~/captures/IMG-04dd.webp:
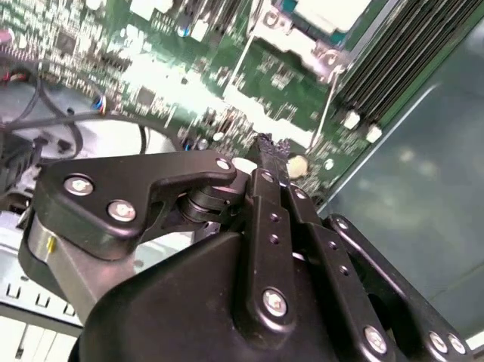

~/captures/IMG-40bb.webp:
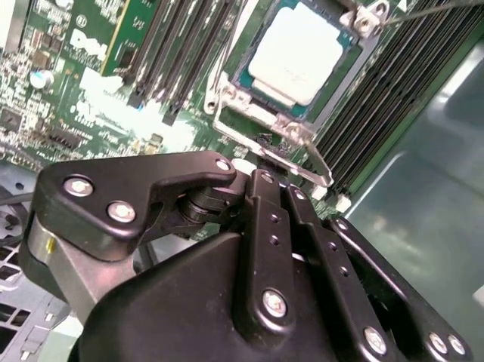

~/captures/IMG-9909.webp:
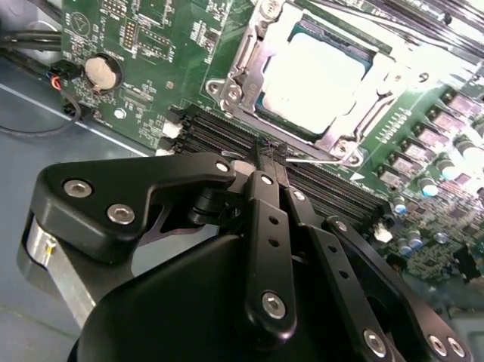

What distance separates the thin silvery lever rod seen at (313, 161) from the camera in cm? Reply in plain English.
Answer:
The thin silvery lever rod seen at (313, 161) is at a depth of 18.3 cm.
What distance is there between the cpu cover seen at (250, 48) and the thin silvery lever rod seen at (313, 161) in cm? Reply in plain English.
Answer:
The real-world distance between the cpu cover seen at (250, 48) and the thin silvery lever rod seen at (313, 161) is approximately 7.5 cm.
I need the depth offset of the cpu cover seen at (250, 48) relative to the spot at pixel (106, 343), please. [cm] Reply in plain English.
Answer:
The distance from the camera to the cpu cover seen at (250, 48) exceeds that to the spot at pixel (106, 343) by 10.2 cm.
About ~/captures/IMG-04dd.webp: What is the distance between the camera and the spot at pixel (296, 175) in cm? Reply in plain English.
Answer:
Relative to the camera, the spot at pixel (296, 175) sits at a depth of 24.0 cm.
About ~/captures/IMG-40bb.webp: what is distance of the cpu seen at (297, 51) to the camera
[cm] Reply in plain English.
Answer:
The z-distance from the camera to the cpu seen at (297, 51) is 16.5 cm.
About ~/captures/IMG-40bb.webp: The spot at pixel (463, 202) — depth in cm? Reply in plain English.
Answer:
Seen from the camera, the spot at pixel (463, 202) lies at a depth of 14.3 cm.
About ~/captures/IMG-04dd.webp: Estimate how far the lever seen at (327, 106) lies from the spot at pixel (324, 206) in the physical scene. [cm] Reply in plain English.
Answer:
From the spot at pixel (324, 206) to the lever seen at (327, 106) it is 8.6 cm.
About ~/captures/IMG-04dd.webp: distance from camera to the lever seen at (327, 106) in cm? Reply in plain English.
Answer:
The distance from the camera to the lever seen at (327, 106) comes out to 21.2 cm.
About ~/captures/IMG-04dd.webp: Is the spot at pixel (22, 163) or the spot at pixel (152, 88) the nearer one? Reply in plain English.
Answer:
In the depth comparison of the spot at pixel (22, 163) and the spot at pixel (152, 88), the closer one is the spot at pixel (22, 163).
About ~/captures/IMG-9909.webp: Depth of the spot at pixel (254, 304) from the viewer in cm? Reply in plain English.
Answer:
The scene depth at the spot at pixel (254, 304) is 6.1 cm.
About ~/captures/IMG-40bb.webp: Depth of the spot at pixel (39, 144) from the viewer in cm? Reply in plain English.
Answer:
The spot at pixel (39, 144) lies at roughly 18.7 cm from the camera.
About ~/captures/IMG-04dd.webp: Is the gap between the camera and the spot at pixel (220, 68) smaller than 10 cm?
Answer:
no
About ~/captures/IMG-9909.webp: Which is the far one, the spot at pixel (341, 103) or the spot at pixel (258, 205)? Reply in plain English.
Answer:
Checking the spot at pixel (341, 103) against the spot at pixel (258, 205), the farther from the camera turns out to be the spot at pixel (341, 103).
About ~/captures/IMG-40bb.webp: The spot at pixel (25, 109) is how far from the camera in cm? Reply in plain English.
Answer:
The image puts the spot at pixel (25, 109) at a depth of 17.8 cm.
